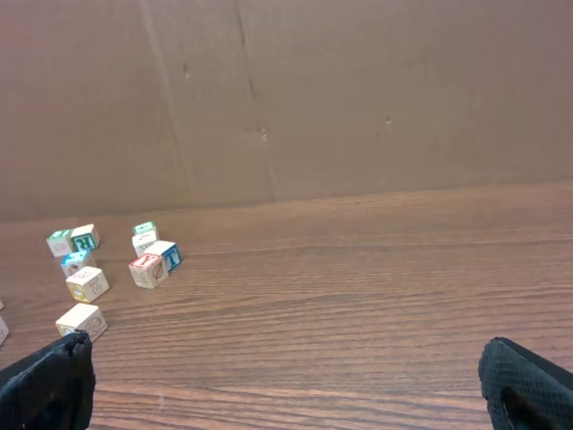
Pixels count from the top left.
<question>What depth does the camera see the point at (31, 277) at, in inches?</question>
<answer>~21.8 inches.</answer>
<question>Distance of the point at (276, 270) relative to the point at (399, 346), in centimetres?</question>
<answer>~18.0 centimetres.</answer>
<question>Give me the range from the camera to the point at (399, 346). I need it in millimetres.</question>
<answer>~325 millimetres.</answer>
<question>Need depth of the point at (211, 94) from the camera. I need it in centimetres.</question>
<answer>~59.7 centimetres.</answer>
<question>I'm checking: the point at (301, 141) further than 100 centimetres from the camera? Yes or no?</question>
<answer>No.</answer>
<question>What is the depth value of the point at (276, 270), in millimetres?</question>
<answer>~463 millimetres.</answer>
